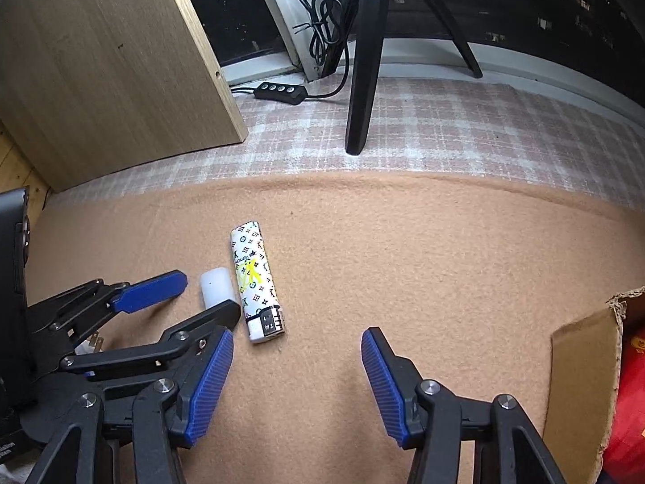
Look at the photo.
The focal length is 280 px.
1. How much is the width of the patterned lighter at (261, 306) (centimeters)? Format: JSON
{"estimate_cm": 2.2}
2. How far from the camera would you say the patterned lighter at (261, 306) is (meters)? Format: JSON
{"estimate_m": 0.162}
